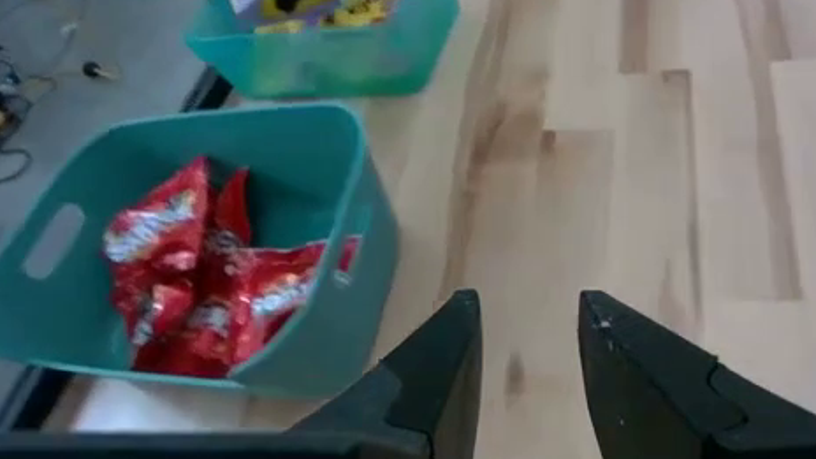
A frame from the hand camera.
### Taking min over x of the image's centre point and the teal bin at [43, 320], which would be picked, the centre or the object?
the object

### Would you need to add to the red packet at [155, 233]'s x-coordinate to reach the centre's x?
yes

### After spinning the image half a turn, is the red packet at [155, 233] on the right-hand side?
yes

